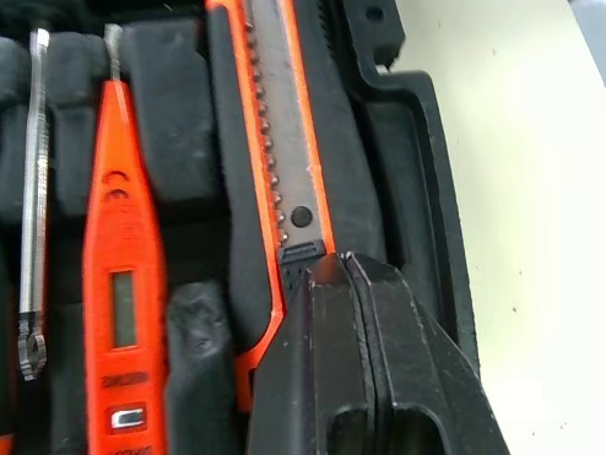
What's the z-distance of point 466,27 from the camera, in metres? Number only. 0.159
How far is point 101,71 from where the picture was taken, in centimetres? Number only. 12.6
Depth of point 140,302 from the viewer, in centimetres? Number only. 10.8
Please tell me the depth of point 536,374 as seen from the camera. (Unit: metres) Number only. 0.125
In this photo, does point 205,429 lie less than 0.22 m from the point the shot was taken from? Yep
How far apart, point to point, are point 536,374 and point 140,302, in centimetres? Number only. 10.2
